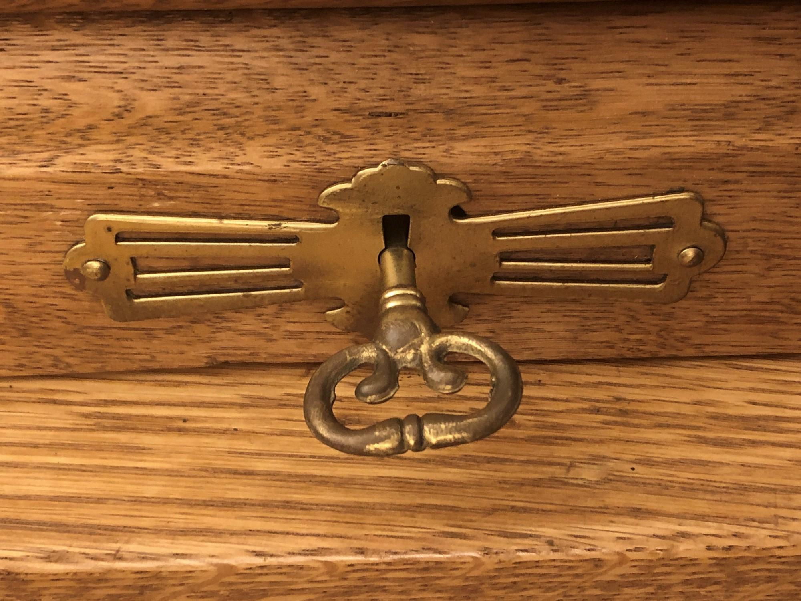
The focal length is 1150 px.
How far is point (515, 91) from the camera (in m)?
0.172
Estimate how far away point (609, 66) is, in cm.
17.1
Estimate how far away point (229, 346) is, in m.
0.208
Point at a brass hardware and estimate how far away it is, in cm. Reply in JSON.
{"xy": [400, 285], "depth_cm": 18.2}
